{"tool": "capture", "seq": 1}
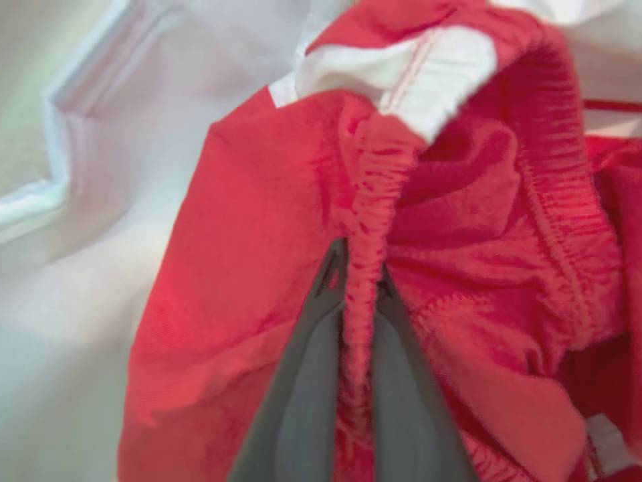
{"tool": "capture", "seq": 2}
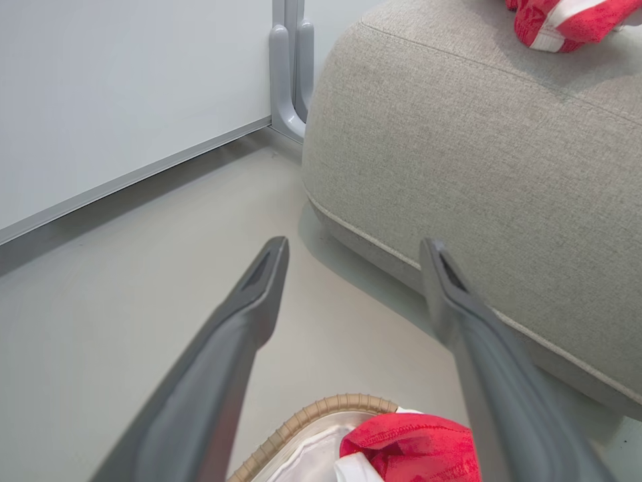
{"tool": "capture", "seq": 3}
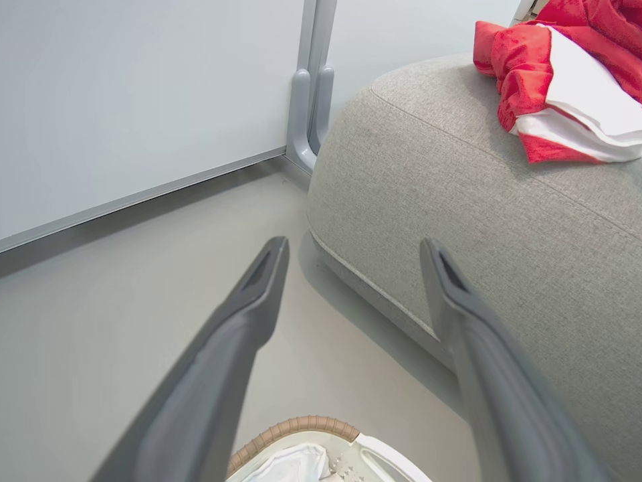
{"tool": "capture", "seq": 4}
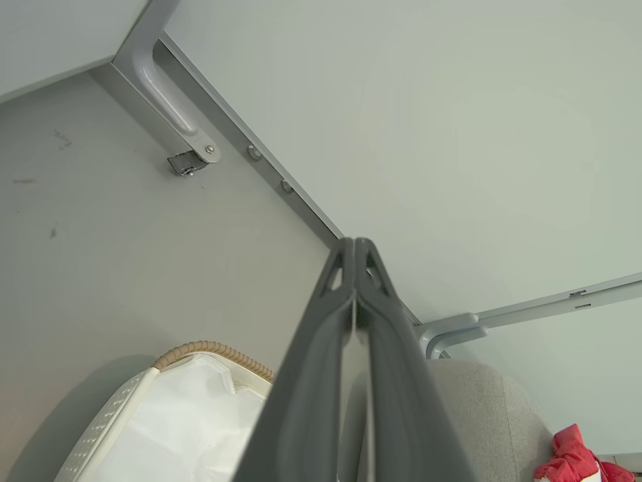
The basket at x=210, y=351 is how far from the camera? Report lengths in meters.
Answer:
0.376
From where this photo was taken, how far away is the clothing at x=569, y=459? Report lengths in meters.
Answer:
0.454
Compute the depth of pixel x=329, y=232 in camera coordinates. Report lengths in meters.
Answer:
0.875
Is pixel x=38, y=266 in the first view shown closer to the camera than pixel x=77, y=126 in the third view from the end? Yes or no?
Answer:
yes
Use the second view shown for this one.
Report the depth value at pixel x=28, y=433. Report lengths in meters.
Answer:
0.321
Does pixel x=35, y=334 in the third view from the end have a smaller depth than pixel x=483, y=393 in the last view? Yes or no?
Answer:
yes
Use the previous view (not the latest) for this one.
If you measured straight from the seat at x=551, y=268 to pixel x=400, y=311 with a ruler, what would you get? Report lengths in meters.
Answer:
0.188
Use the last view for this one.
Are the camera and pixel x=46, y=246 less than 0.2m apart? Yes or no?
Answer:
no
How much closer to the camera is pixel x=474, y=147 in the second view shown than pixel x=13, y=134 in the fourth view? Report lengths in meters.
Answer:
0.169
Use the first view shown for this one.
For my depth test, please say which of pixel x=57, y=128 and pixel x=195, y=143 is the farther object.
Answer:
pixel x=195, y=143
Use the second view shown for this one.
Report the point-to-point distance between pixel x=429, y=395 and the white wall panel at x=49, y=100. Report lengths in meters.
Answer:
0.545
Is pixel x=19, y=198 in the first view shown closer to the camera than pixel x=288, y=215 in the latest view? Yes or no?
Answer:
yes
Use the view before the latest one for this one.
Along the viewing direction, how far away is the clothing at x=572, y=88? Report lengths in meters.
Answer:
0.237
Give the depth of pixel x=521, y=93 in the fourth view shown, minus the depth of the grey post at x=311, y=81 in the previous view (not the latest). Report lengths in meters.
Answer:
-0.161
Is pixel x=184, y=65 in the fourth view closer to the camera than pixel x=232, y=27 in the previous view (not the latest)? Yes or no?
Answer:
no
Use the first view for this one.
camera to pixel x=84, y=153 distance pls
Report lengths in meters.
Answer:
0.082
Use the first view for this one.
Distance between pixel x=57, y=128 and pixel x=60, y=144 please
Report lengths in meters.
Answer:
0.004
